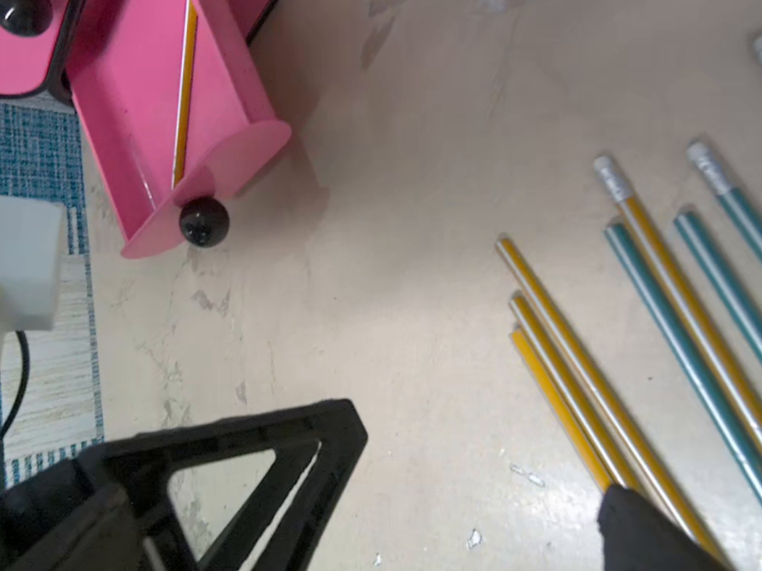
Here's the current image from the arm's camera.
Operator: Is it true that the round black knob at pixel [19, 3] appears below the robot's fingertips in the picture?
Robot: No.
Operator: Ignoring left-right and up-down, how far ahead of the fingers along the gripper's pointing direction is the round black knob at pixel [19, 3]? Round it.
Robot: 24 cm.
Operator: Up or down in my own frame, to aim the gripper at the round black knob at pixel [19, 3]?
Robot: Up.
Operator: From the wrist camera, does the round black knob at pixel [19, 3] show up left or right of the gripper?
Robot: Left.
